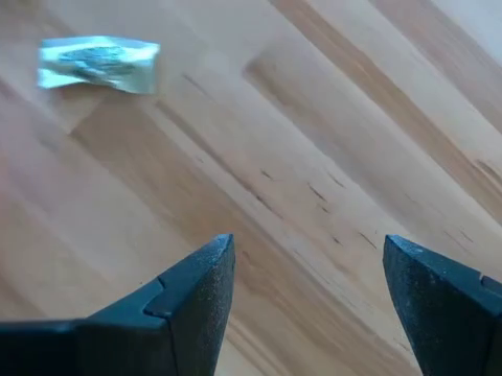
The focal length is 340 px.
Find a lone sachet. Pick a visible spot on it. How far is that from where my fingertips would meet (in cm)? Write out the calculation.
Where the fingertips would meet: pixel (313, 247), depth ≈ 10.9 cm
Lone sachet: pixel (99, 63), depth ≈ 18.3 cm
Ahead = object depth − fingertip depth = 18.3 − 10.9 = 7.4 cm
Right of the fingertips ≈ -10.9 cm
Down from the fingertips ≈ -8.7 cm
Total distance = √(ahead² + right² + down²) = √(7.4² + (-10.9)² + (-8.7)²) = 15.8 cm
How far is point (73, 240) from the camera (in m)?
0.184
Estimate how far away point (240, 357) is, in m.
0.192
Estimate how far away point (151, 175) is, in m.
0.189
